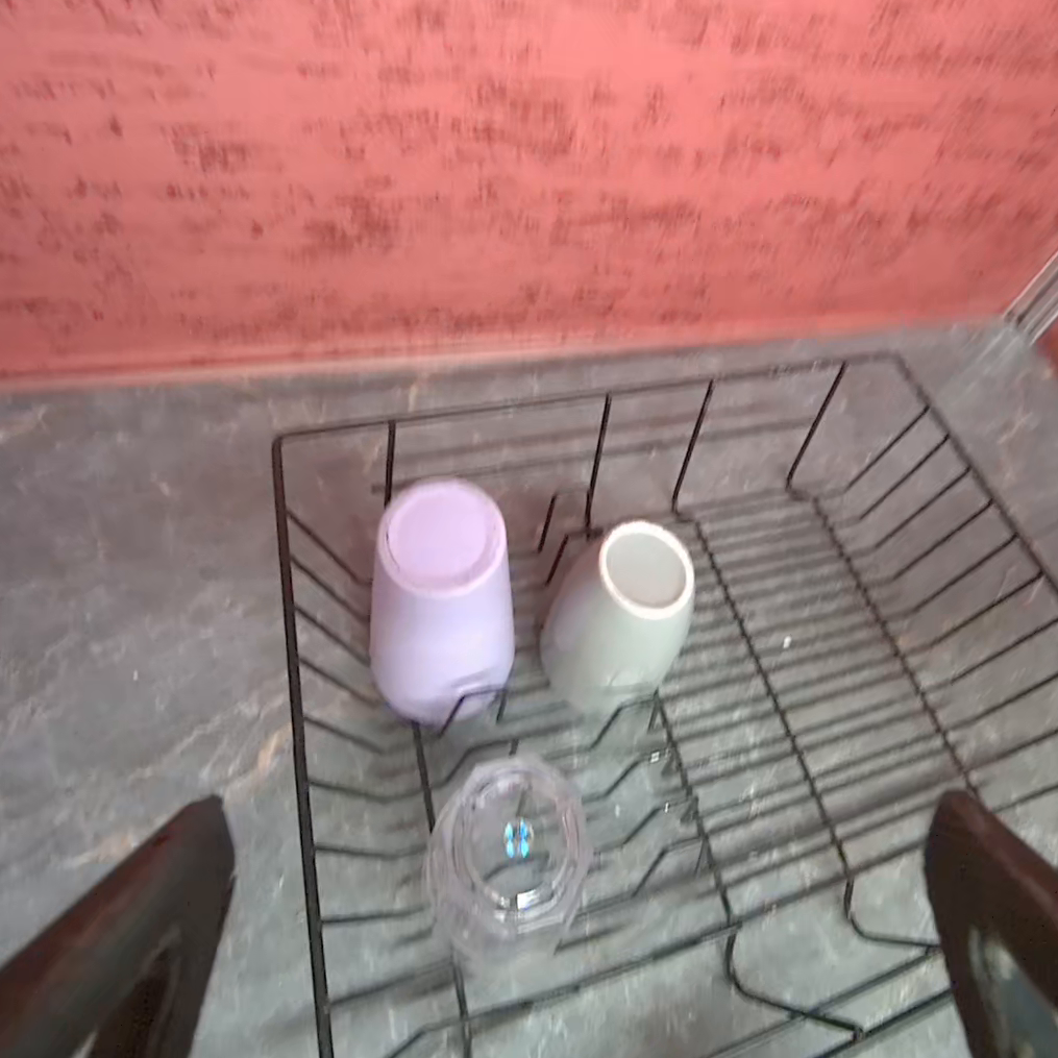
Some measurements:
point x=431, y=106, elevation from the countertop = 0.204 m
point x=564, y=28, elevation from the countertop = 0.257 m
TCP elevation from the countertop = 0.347 m
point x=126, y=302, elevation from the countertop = 0.049 m
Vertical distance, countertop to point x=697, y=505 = 0.000 m
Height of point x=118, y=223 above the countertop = 0.115 m
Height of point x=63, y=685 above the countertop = 0.000 m
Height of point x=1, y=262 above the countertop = 0.085 m
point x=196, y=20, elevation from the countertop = 0.244 m
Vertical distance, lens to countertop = 0.451 m
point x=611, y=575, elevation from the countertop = 0.130 m
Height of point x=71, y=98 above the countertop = 0.198 m
